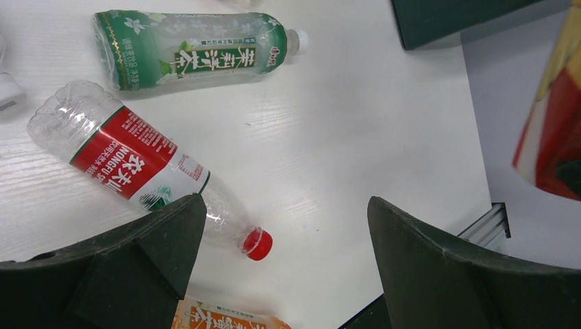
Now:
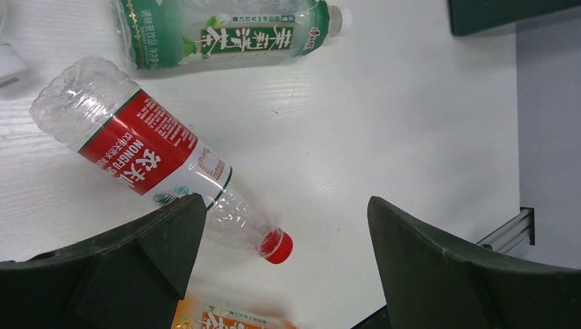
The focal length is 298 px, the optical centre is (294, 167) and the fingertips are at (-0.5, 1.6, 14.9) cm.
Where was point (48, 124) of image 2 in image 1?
[43, 138]
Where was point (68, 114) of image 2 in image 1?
[60, 129]
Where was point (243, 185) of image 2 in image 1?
[221, 186]
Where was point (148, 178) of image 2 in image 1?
[134, 181]
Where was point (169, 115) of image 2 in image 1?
[150, 127]
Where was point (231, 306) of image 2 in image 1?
[219, 306]
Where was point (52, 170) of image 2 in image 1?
[45, 184]
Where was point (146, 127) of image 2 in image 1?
[130, 136]
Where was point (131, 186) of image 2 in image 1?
[119, 191]
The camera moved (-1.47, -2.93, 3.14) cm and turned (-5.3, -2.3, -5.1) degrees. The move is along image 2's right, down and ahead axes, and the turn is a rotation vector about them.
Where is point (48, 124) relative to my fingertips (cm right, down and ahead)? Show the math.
Match in image 1: (43, 138)
Lens distortion: small
Corrected for the turn = (43, 138) rotated by (5.3, 2.3, 5.1) degrees = (64, 90)
Shift in y = 90 - 124 = -34 px
Pixels from centre = 90 - 167 = -77 px
Depth = (focal length * move down - pixels from centre * move ahead) / shift = (298 * (-2.93) - (-77) * 3.14) / (-34) = (-873.14 - (-241.78)) / (-34) = -631.36 / (-34) = 18.6 cm
Right of the camera ≈ -15.6 cm
Down from the camera ≈ -2.8 cm
Offset = (right, down, depth) - fingertips = (-15.6, -2.8, 18.6) - (-0.5, 1.6, 14.9) = (-15.1, -4.4, 3.7) cm
Would closing now pinch that exact spot? no
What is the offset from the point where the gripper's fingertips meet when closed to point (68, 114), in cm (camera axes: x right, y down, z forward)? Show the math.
Match in image 1: (60, 129)
Lens distortion: small
Corrected for the turn = (60, 129) rotated by (5.3, 2.3, 5.1) degrees = (80, 82)
Shift in y = 82 - 114 = -32 px
Pixels from centre = 82 - 167 = -85 px
Depth = (focal length * move down - pixels from centre * move ahead) / shift = (298 * (-2.93) - (-85) * 3.14) / (-32) = (-873.14 - (-266.9)) / (-32) = -606.24 / (-32) = 18.9 cm
Right of the camera ≈ -14.5 cm
Down from the camera ≈ -3.4 cm
Offset = (right, down, depth) - fingertips = (-14.5, -3.4, 18.9) - (-0.5, 1.6, 14.9) = (-14.0, -5.0, 4.0) cm
Would closing now pinch that exact spot? no
